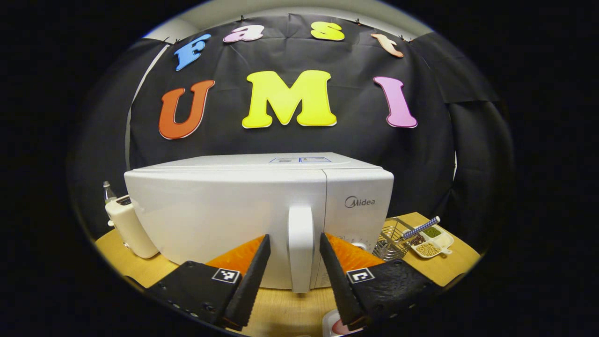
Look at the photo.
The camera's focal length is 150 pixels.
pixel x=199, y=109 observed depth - 17.5 inches
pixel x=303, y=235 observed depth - 4.4 inches
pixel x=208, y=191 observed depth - 5.3 inches
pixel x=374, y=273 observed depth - 2.5 inches
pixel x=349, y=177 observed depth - 5.3 inches
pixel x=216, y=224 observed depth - 5.6 inches
